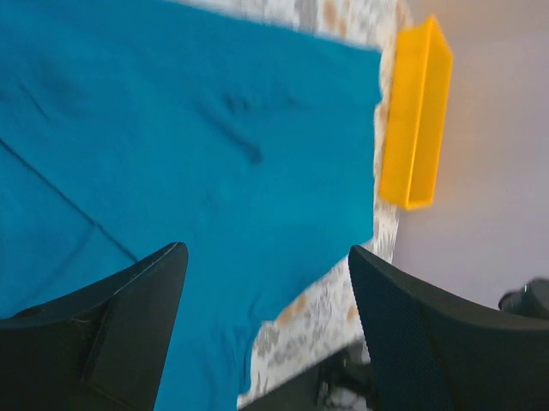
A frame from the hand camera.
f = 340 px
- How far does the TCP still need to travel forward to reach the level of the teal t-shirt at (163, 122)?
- 14.1cm ahead.
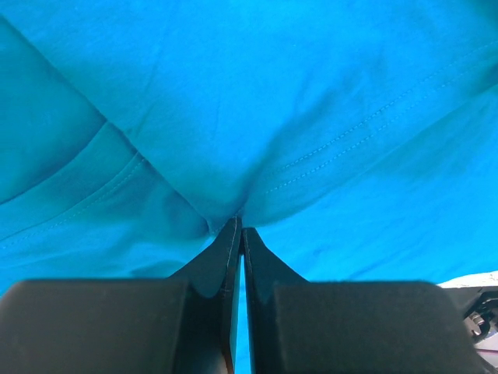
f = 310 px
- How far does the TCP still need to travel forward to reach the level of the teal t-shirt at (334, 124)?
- 3.5cm ahead.
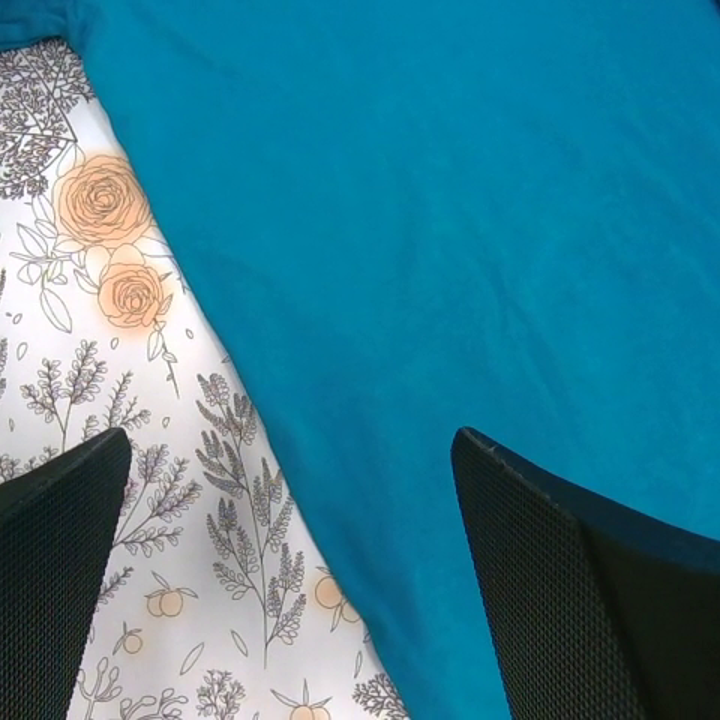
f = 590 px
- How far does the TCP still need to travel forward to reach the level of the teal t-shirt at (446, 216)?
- 12.1cm ahead.
